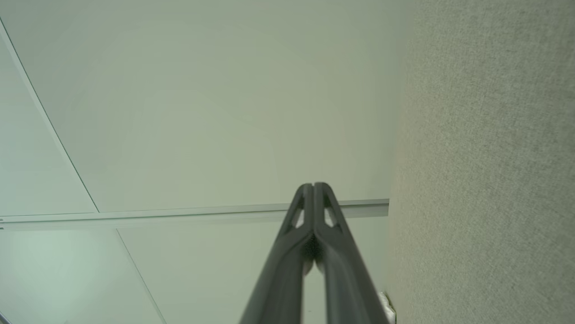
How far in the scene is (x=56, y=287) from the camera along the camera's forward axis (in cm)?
70.3

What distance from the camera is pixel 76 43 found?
38.3 cm

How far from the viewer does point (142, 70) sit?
1.278ft

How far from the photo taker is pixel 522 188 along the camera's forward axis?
13.9cm

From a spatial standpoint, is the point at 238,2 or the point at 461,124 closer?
the point at 461,124

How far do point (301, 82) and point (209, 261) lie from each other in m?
0.404

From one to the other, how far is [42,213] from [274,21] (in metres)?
0.620

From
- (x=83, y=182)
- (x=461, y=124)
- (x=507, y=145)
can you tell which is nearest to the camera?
(x=507, y=145)

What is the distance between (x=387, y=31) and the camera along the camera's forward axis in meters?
0.356

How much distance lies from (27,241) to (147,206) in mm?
381

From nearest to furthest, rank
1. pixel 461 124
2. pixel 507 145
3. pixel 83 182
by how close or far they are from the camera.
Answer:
pixel 507 145
pixel 461 124
pixel 83 182

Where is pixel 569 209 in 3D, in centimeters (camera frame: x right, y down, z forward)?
(12.7, 2.1, 11.4)

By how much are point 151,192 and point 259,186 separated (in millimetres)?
186

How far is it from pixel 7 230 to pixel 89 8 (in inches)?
22.81

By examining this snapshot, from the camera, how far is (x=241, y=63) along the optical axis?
14.72 inches

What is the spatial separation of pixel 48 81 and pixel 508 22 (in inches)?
21.68

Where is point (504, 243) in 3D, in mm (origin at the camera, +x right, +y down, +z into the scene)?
(128, 48, 154)

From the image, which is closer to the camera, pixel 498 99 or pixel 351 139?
pixel 498 99

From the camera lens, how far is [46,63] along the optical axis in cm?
41.1

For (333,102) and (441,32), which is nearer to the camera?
(441,32)

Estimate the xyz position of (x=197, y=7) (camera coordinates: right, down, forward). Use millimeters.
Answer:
(-109, -189, 349)

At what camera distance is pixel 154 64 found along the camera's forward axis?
0.385 meters

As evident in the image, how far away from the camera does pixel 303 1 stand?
1.144ft
